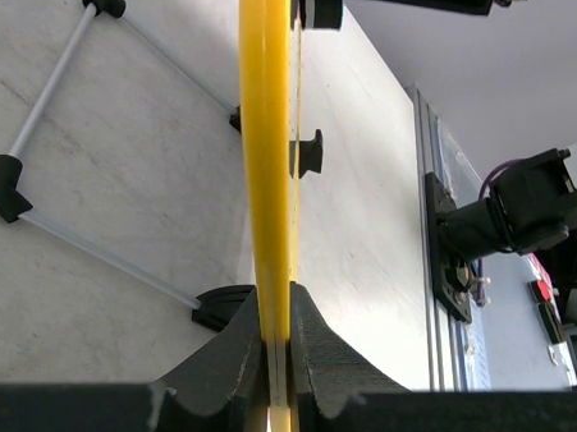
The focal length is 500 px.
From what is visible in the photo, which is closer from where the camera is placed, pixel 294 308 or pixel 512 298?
pixel 294 308

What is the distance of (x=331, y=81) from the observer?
0.515 m

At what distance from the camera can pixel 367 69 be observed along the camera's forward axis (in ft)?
2.073

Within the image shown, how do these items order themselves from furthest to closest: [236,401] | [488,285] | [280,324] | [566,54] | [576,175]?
[566,54] → [488,285] → [576,175] → [280,324] → [236,401]

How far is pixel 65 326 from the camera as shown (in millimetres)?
185

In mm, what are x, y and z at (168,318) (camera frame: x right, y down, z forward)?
(-55, 47, 225)

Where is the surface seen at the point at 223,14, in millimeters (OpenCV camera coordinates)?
(-48, -149, 376)

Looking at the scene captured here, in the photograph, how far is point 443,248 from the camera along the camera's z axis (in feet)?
1.813

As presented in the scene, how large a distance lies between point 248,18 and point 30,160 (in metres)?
0.171

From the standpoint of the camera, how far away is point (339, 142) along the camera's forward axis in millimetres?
468

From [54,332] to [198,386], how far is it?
129 millimetres

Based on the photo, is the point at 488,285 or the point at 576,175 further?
the point at 488,285

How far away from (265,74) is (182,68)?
264mm

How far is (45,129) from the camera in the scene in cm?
21.3

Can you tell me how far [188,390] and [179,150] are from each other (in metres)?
0.220

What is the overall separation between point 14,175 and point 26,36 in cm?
7.7

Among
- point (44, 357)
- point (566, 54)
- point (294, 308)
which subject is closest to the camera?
point (294, 308)

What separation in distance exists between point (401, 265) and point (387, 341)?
0.330 ft

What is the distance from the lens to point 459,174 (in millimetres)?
794

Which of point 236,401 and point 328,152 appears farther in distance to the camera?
point 328,152

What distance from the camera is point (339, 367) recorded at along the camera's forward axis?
0.085 metres

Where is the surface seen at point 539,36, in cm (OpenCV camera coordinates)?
(35.6, -25.4, 72.2)

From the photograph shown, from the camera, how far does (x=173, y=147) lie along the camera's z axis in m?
0.274
